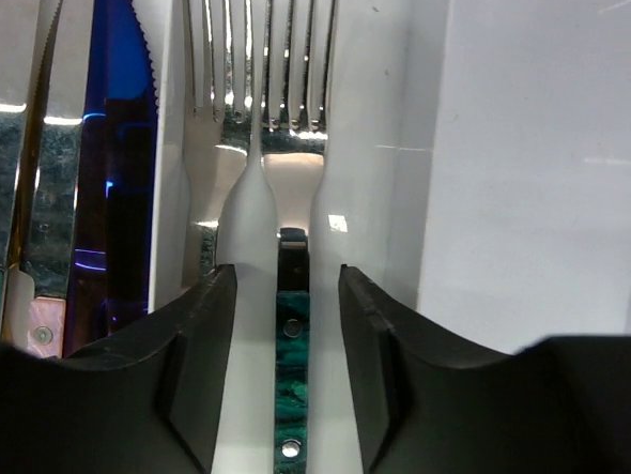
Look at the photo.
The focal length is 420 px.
Query: With a forward move of 2.9 inches, do the fingertips end up beyond where they'd be level with the shallow white plastic tray @ (x=406, y=121)?
A. Yes
B. No
Result: A. Yes
Query: Judging by the camera view, is the glossy silver fork @ (x=291, y=185) farther away than 3 inches from the gripper's fingertips, straight-line?
A. Yes
B. No
Result: B. No
Query: If the robot picked up the glossy silver fork @ (x=291, y=185), which horizontal direction would it need to carry it to reach the shallow white plastic tray @ (x=406, y=121)?
A. left
B. right
Result: B. right
